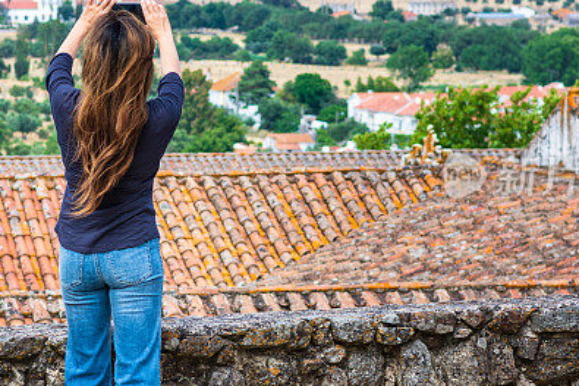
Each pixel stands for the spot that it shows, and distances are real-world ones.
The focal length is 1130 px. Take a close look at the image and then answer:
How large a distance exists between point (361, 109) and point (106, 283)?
65011 mm

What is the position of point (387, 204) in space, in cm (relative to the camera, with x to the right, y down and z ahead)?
(131, 16, 1540)

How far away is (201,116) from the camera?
6799cm

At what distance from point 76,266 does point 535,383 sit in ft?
6.59

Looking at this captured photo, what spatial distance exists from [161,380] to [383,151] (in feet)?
121

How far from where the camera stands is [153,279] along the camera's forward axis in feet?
12.6

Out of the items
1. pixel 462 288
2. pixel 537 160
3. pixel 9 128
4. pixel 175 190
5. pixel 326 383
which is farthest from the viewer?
pixel 9 128

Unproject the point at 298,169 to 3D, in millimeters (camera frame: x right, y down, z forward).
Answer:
(119, -331, 16010)

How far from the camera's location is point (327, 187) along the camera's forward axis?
15.6 metres

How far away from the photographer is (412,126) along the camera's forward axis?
6034 centimetres

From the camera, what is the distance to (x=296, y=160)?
130 feet

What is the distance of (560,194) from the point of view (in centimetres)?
1532

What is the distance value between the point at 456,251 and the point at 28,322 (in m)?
5.69

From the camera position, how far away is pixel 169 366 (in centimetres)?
425

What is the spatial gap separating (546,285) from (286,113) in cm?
6743

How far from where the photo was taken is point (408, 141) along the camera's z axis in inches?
1744

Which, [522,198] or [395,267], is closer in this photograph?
[395,267]

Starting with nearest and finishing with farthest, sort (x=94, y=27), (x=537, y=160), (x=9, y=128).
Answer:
(x=94, y=27)
(x=537, y=160)
(x=9, y=128)

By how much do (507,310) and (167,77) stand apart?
1.72 meters

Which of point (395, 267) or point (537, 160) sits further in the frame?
point (537, 160)

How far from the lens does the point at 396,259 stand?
1305 centimetres

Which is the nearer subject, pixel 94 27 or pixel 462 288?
pixel 94 27

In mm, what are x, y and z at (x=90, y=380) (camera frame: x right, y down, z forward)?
(-702, 663, 3958)
